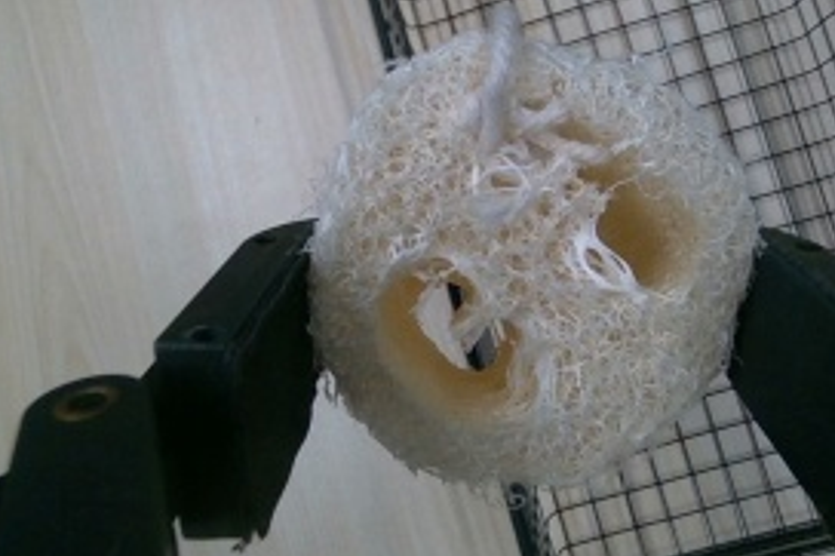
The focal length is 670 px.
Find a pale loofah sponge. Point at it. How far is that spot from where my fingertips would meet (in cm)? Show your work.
Where the fingertips would meet: pixel (512, 253), depth ≈ 11.2 cm
Pale loofah sponge: pixel (535, 231), depth ≈ 7.3 cm
Ahead = object depth - fingertip depth = 7.3 - 11.2 = -3.9 cm
Right of the fingertips ≈ 0.0 cm
Down from the fingertips ≈ -0.5 cm
Total distance = sqrt(ahead^2 + right^2 + down^2) = sqrt((-3.9)^2 + 0.0^2 + (-0.5)^2) = 3.9 cm
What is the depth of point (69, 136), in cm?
28.3
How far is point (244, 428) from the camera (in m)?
0.067
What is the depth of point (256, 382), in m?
0.069
